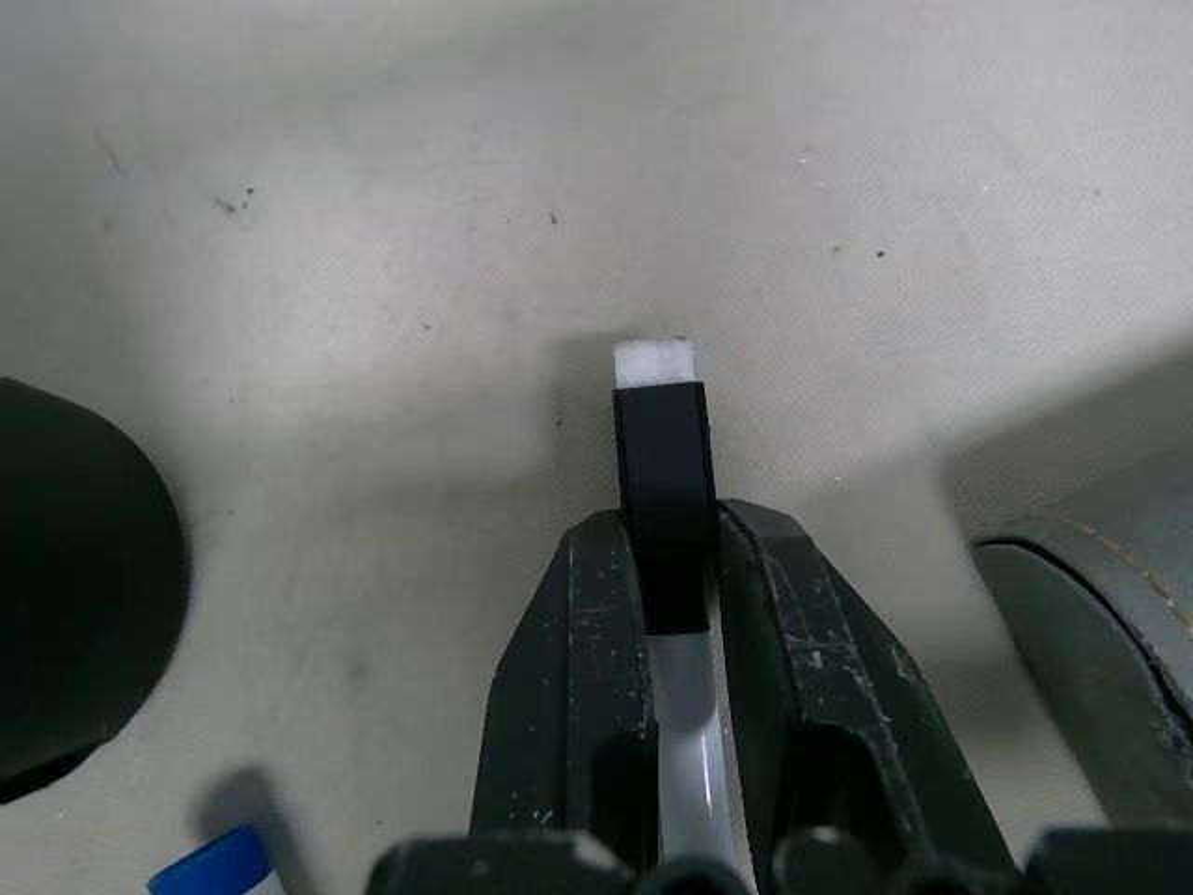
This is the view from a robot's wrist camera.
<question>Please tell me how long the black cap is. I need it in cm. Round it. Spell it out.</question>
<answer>three centimetres</answer>
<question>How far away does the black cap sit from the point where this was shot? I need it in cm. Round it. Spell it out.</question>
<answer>nine centimetres</answer>
